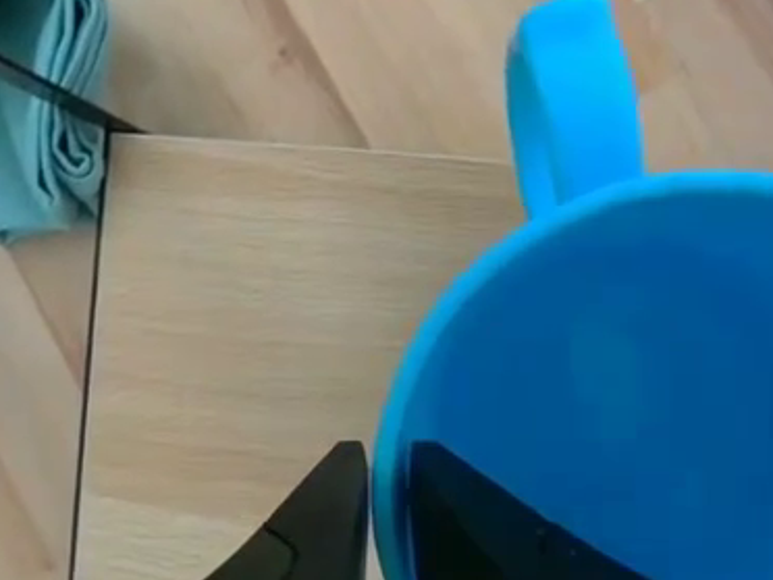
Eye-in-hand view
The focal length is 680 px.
Which object has less sideways clearance from the picture's right border, the handle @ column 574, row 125 or the light blue mug?
The light blue mug
To wedge a folded napkin into the gap between the light blue mug and the handle, which side of the light blue mug should it go against, from the camera's view: right or left?
Left
With image rows numbered from the top starting at zero, is the row number of the handle smaller than that of the light blue mug?
Yes
